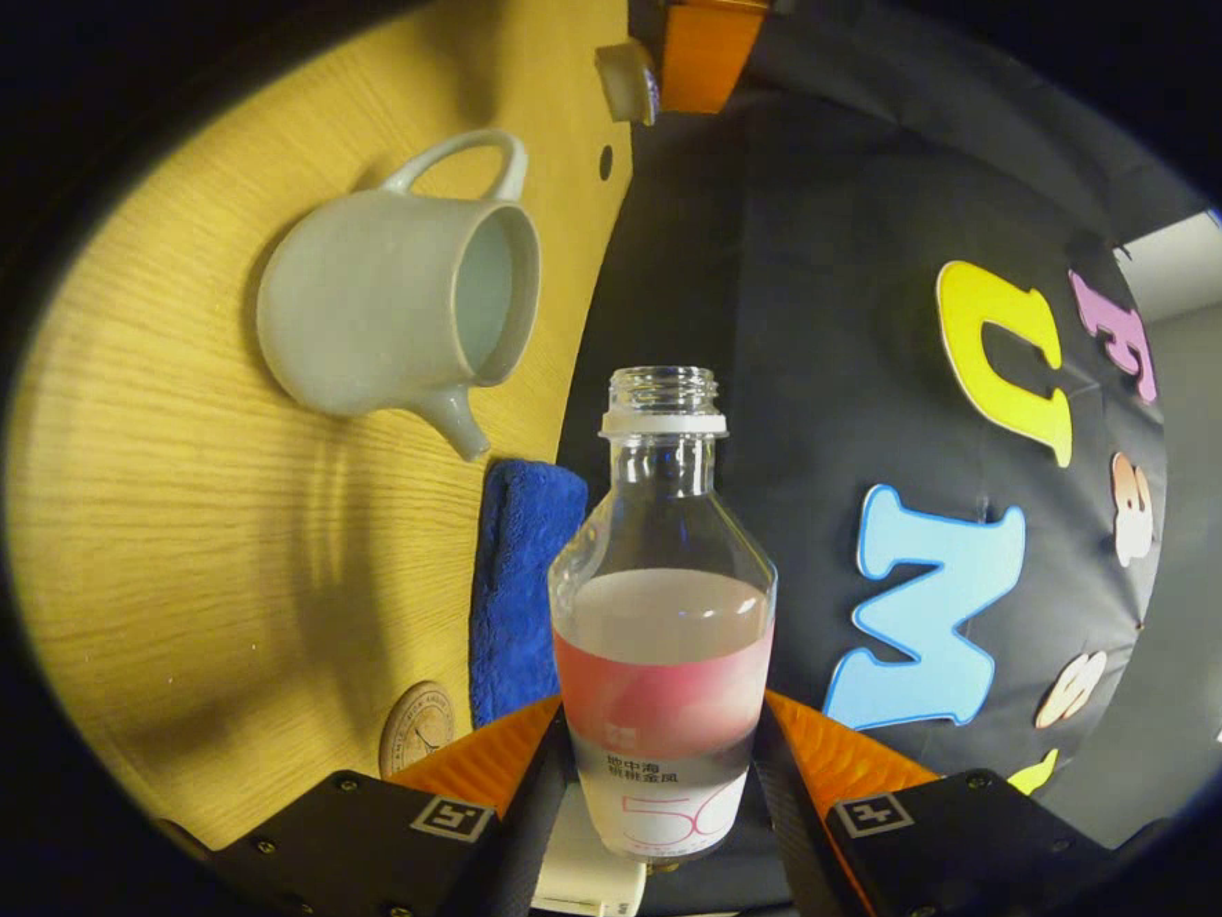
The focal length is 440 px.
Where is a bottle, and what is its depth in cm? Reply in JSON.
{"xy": [659, 581], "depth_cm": 8.7}
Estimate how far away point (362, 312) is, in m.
0.077
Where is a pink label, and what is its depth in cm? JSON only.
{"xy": [659, 712], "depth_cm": 8.4}
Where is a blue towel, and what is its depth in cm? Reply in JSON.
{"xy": [537, 494], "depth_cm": 32.2}
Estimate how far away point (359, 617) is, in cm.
16.1
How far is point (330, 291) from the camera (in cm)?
6.9
